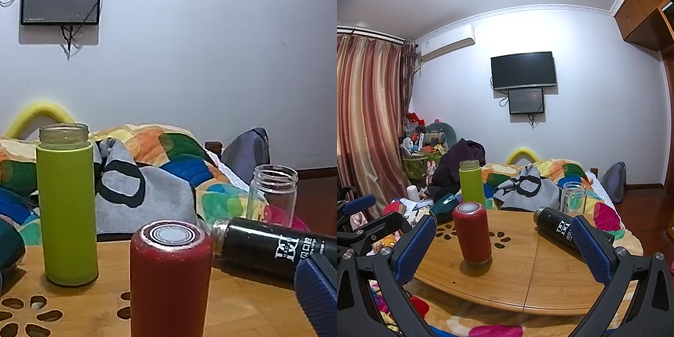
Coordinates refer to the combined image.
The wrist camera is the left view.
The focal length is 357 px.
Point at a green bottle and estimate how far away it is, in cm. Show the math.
Position in the image: (67, 205)
Edge pixels: (39, 206), (94, 203)
Span in the image = sqrt((94 - 39)**2 + (206 - 203)**2) = 55 px
True span ~ 6.2 cm
Depth = focal length * true span / span in the image = 357 * 6.2 / 55 = 40.2 cm
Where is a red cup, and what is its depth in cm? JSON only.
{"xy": [171, 295], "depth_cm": 24.0}
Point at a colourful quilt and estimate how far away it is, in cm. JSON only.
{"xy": [176, 147], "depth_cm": 113.7}
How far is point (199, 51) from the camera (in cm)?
200.4
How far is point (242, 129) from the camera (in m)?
2.247
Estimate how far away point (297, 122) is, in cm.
234.6
